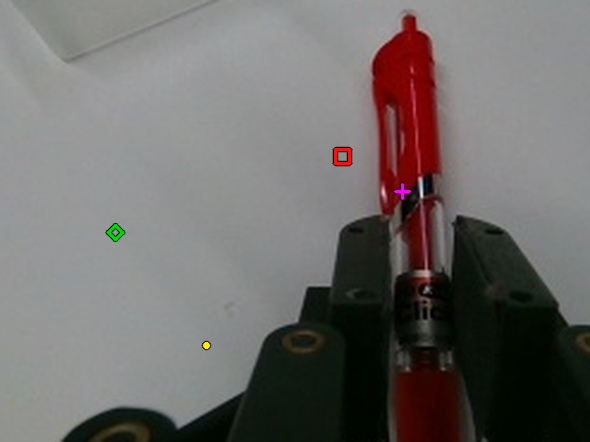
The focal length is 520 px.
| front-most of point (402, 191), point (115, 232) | point (402, 191) |
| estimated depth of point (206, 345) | 114 millimetres |
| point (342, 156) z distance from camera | 130 millimetres |
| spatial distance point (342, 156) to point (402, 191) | 34 millimetres |
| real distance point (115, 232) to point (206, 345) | 36 millimetres |
